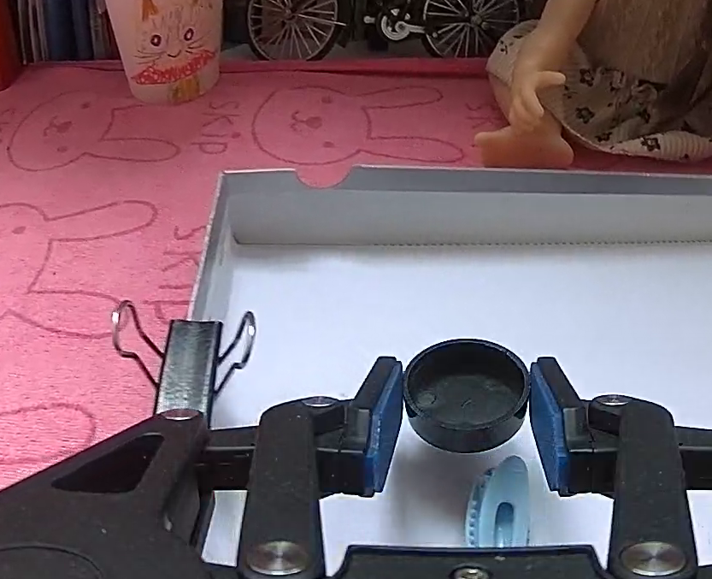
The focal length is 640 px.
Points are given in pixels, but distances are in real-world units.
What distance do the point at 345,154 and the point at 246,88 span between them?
0.08m

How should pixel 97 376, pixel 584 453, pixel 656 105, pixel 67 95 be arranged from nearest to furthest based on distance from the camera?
pixel 584 453 < pixel 97 376 < pixel 656 105 < pixel 67 95

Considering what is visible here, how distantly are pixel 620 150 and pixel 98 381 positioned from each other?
0.830 feet

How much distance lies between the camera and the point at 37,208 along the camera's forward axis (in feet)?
0.85

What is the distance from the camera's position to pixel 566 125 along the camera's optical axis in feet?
0.94

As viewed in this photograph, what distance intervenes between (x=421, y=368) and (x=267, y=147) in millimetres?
173

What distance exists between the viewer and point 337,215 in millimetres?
234

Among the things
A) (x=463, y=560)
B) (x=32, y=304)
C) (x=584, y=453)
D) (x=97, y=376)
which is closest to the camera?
(x=463, y=560)

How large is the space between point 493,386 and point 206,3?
0.787ft

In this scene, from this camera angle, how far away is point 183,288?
230 mm

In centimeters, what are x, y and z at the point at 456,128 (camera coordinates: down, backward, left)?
(-8.2, -31.4, -5.0)

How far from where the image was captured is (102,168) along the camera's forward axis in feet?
0.92

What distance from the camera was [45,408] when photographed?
19.0cm

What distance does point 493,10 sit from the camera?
0.35 meters

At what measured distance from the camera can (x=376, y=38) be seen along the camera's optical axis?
357 mm

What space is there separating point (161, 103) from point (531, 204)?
0.674ft

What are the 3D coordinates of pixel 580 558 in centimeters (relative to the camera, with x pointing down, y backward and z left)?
(3.0, -6.1, -2.3)

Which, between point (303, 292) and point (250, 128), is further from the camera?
point (250, 128)

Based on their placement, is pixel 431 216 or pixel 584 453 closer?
pixel 584 453

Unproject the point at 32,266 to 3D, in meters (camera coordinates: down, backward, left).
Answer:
(-0.006, -0.234, 0.131)

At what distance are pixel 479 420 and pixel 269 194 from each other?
117 millimetres

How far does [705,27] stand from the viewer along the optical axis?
10.21 inches

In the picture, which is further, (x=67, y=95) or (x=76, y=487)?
(x=67, y=95)
